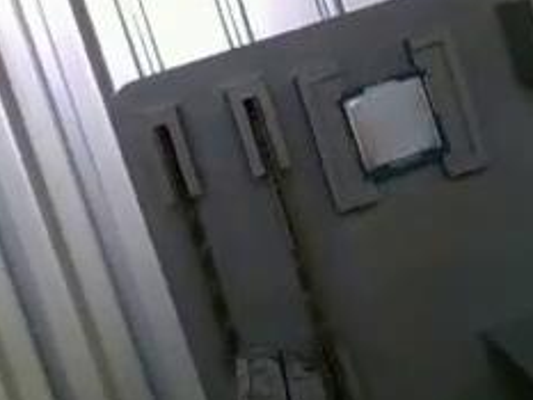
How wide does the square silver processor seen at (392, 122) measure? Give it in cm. 3.2 centimeters
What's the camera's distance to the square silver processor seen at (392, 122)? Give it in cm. 35.7 centimeters
